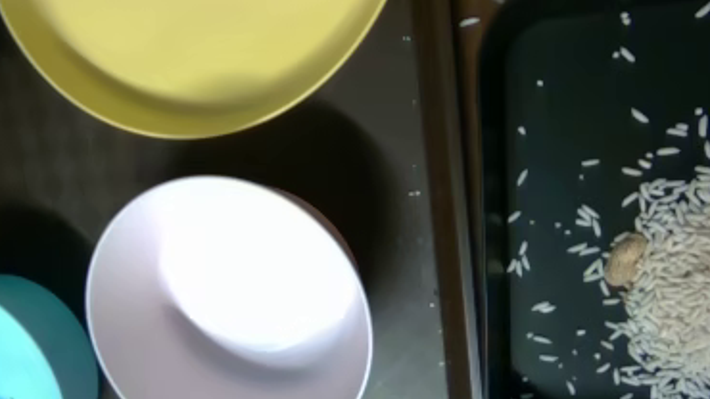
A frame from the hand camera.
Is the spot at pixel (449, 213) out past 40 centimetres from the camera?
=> no
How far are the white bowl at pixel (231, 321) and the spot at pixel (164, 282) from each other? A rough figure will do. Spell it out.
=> four centimetres
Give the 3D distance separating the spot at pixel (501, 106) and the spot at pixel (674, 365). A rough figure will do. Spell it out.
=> twelve centimetres
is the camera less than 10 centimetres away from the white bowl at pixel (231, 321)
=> no
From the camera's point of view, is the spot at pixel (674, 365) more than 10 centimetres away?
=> yes
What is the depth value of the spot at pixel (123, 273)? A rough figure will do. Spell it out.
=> twenty-six centimetres
